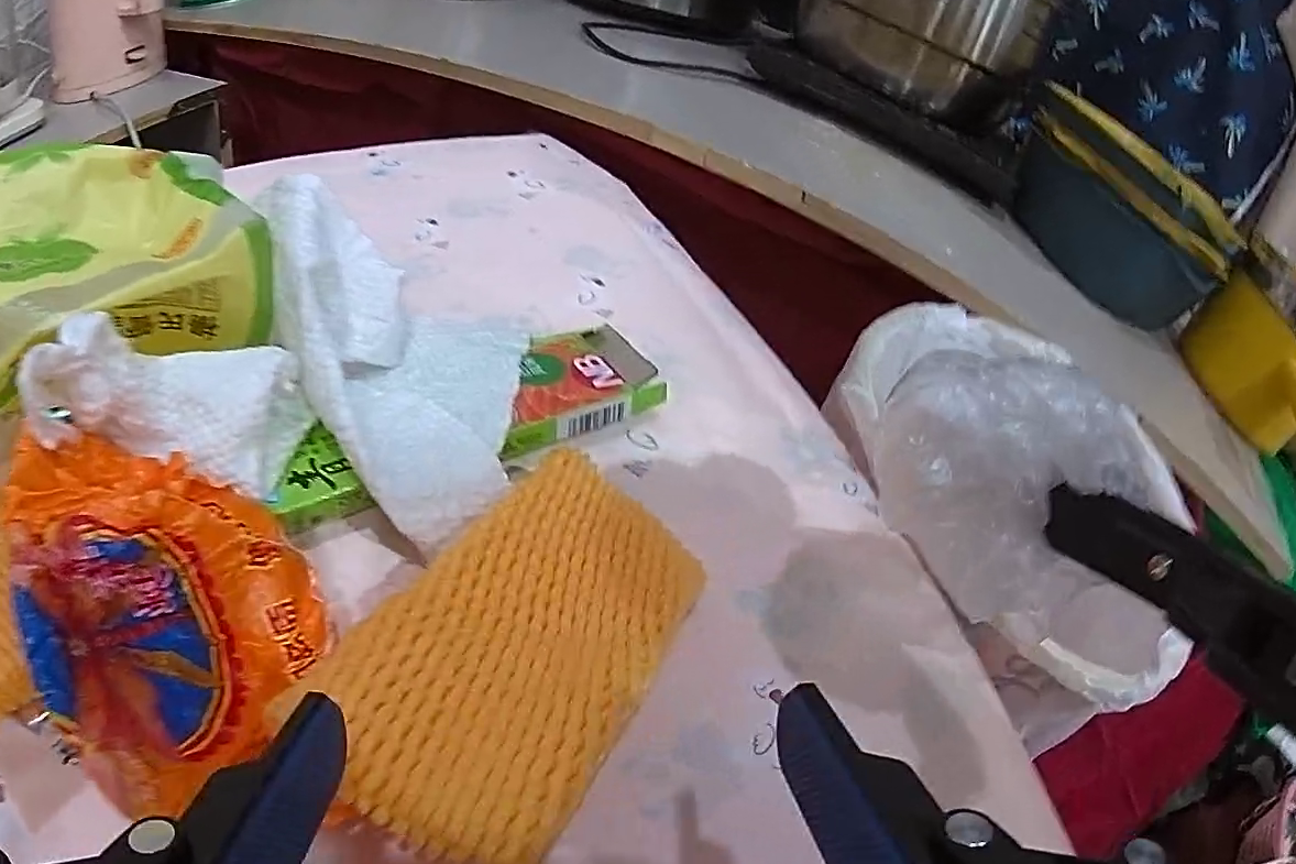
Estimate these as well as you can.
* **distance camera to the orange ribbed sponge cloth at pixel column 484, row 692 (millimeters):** 158
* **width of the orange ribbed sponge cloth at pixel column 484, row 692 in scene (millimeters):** 66
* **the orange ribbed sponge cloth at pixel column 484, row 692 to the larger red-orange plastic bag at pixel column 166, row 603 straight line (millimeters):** 85
